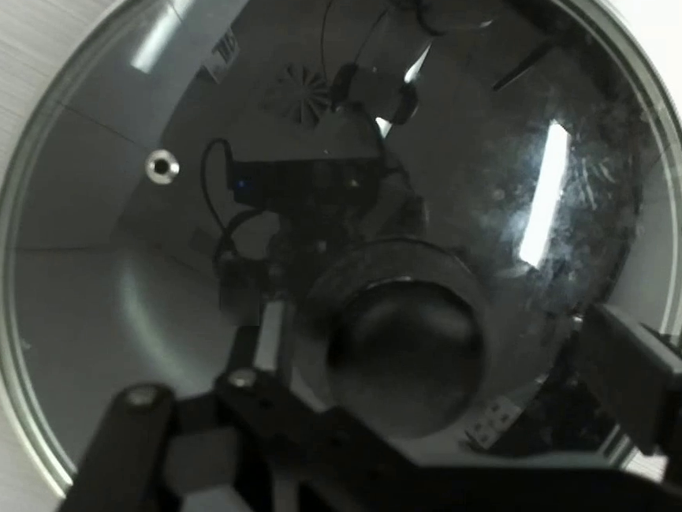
the surface at (270, 360) range from camera - 126 millimetres
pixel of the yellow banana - no yellow banana visible
knob position in the image - (406, 361)
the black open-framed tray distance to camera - no black open-framed tray in this image
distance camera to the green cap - green cap not visible
